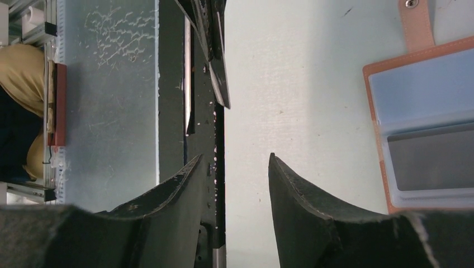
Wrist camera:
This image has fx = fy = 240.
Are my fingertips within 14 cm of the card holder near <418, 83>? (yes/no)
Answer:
No
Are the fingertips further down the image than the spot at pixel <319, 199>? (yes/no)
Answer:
No
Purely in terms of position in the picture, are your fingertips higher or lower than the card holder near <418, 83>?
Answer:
Lower
